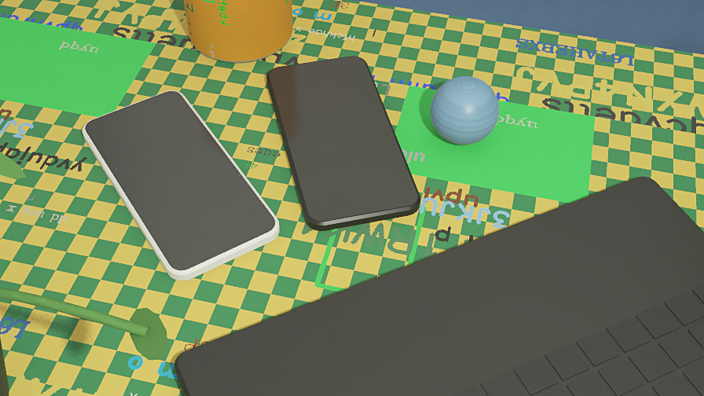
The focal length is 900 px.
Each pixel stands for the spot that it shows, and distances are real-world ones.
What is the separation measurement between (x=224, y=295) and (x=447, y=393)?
0.14 metres

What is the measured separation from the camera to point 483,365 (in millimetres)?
453

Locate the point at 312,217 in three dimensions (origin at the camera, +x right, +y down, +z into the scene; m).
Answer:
(-0.023, 0.011, 0.522)

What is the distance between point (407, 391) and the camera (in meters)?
0.44

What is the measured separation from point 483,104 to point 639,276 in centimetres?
13.6

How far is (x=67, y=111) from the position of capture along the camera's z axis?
591 mm

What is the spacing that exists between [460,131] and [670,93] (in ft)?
0.54

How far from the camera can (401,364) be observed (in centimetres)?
45.3

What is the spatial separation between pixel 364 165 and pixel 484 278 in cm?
10.9

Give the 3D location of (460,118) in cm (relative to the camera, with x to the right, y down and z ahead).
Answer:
(6.6, -4.8, 54.5)

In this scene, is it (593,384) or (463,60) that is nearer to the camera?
(593,384)

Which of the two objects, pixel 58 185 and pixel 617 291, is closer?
pixel 617 291

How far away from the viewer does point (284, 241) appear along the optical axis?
20.48 inches

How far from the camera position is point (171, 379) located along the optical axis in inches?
18.08

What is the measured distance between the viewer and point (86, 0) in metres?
0.67

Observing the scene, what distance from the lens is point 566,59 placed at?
0.63 m

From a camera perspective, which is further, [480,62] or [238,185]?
[480,62]
